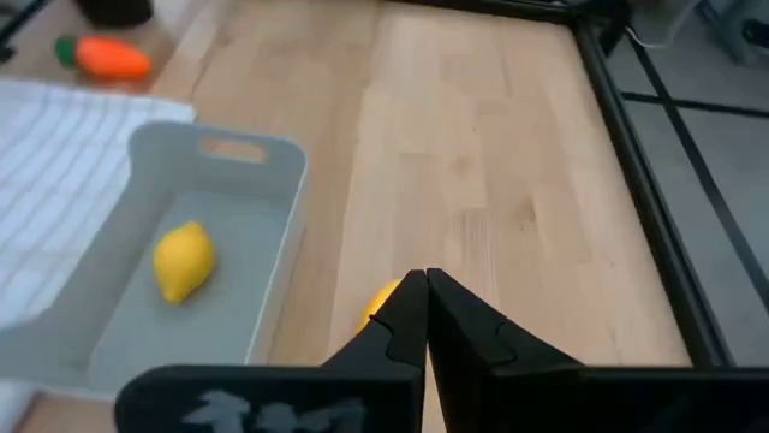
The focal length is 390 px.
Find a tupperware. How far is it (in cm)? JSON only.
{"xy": [240, 289], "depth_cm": 32.2}
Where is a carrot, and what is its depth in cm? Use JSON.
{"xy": [106, 57], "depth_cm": 42.6}
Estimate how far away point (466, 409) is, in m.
0.07
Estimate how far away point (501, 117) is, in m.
0.49
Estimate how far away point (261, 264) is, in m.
0.34
